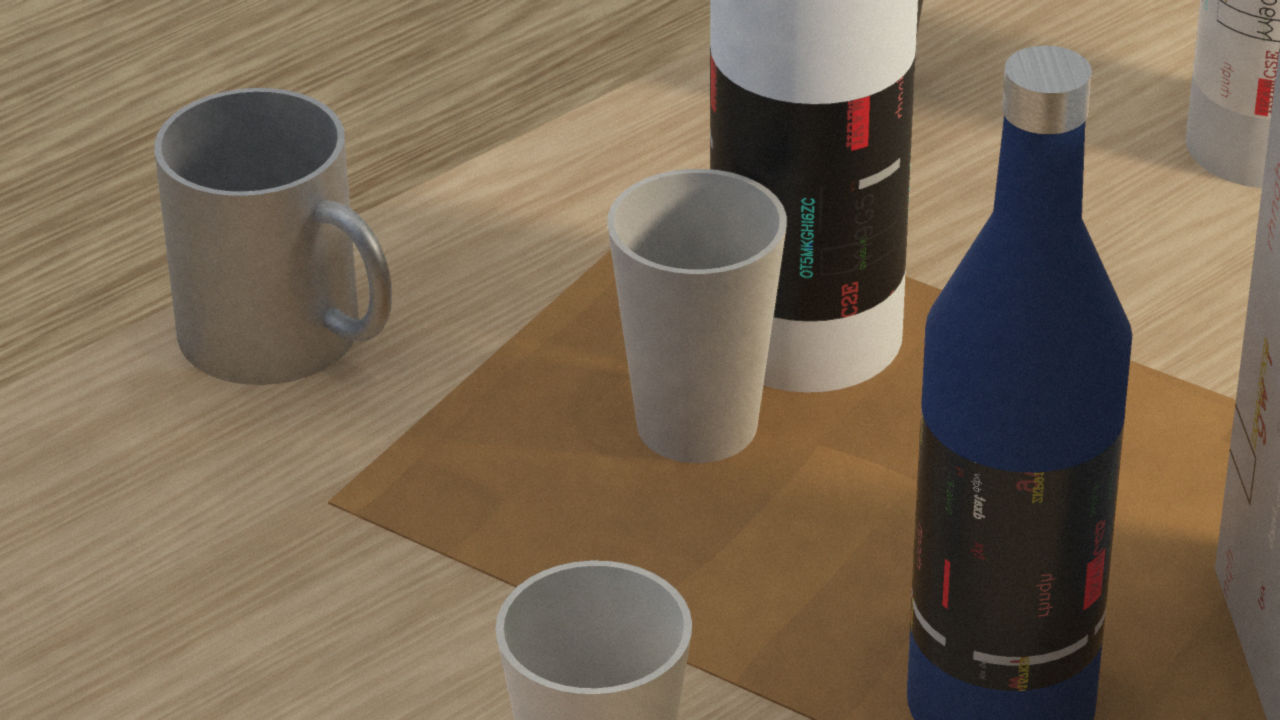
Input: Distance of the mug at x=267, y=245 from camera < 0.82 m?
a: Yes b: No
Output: b
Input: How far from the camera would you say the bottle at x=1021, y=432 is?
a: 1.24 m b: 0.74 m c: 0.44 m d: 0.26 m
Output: a
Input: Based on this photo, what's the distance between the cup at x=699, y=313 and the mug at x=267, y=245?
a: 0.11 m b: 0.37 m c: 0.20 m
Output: c
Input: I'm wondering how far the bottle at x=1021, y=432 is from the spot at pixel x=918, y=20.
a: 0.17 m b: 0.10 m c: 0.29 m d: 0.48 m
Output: d
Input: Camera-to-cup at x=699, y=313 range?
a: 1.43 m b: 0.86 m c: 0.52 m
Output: a
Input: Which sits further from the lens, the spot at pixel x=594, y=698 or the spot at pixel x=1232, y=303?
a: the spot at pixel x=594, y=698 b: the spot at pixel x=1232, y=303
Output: b
